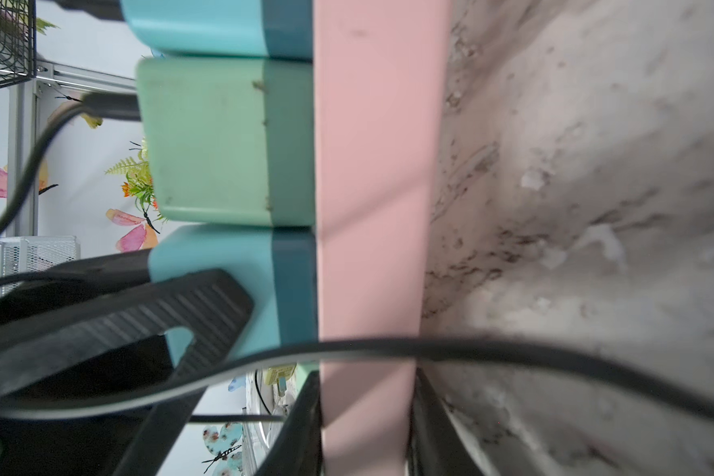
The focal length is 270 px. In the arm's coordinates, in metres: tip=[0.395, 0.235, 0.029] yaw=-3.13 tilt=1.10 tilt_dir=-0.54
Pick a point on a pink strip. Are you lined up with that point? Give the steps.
Pink strip: pixel (379, 33)
Spot straight below the gripper: (360, 387)
Error right in the image ~ 0.040 m
Error up in the image ~ 0.086 m
Image right, in the arm's axes = (cos(yaw), sin(yaw)) = (cos(-3.13), sin(-3.13)) = (-1.000, -0.012)
Image up, in the arm's axes = (-sin(yaw), cos(yaw)) = (0.012, -1.000)
Move = error right * image right + error up * image up = 0.040 * (-1.000, -0.012) + 0.086 * (0.012, -1.000) = (-0.039, -0.086) m
Target = tip + move = (0.395, 0.235) + (-0.039, -0.086) = (0.356, 0.149) m
Distance to move = sqrt((-0.039)**2 + (-0.086)**2) = 0.094 m
Lined up (within 0.02 m)? 0.094 >= 0.02, so no
